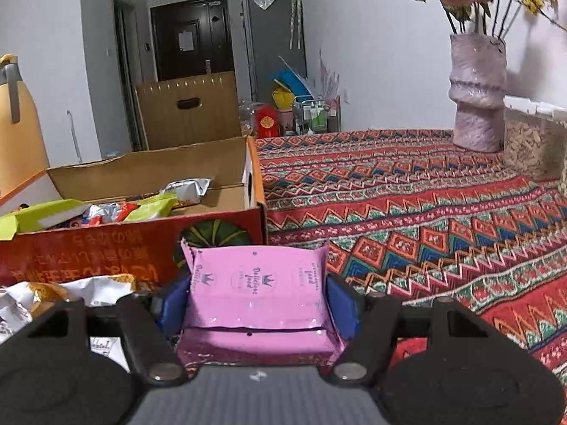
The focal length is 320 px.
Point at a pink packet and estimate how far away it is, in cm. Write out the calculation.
Pixel: (261, 286)
Edges: (191, 284), (322, 288)
Span in the image = sqrt((322 - 191)**2 + (288 - 284)**2) = 131 px
Actual span ~ 5.4 cm
Distance from the camera = focal length * actual span / span in the image = 320 * 5.4 / 131 = 13.2 cm
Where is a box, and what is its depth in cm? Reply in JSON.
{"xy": [231, 213], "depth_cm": 21.0}
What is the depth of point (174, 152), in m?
0.416
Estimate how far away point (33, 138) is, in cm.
54.4
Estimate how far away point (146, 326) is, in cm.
7.4
